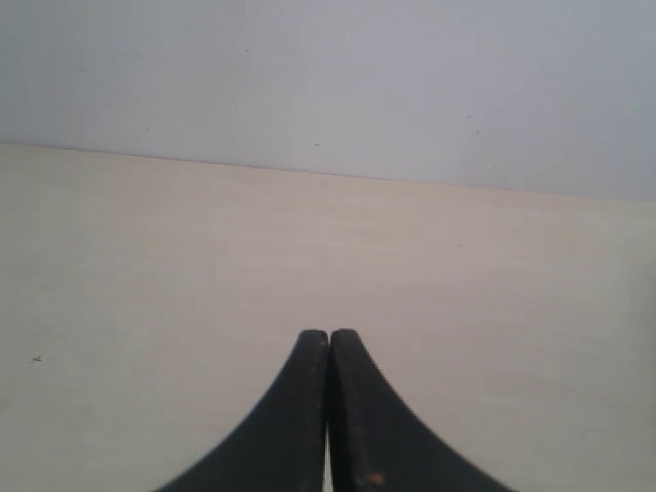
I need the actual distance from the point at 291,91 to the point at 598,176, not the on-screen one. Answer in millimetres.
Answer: 404 mm
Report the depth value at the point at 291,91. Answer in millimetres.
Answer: 636 mm
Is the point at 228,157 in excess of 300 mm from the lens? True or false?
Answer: true
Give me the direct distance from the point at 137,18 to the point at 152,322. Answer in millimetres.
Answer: 373 mm
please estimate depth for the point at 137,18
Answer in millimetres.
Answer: 608 mm
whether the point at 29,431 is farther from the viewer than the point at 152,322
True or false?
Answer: false
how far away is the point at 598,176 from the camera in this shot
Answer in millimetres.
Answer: 649 mm
